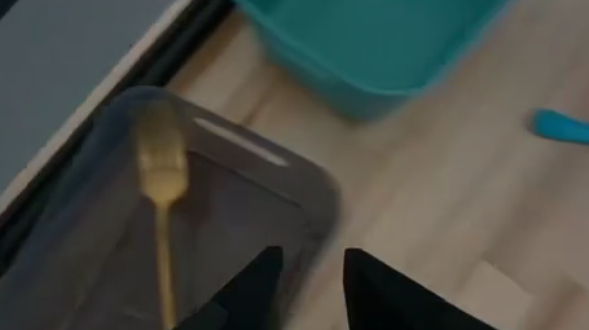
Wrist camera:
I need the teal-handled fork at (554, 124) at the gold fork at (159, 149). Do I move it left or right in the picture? Left
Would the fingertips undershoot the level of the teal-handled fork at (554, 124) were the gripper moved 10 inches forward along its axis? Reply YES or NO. NO
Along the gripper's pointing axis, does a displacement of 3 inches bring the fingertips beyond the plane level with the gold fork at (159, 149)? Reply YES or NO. NO
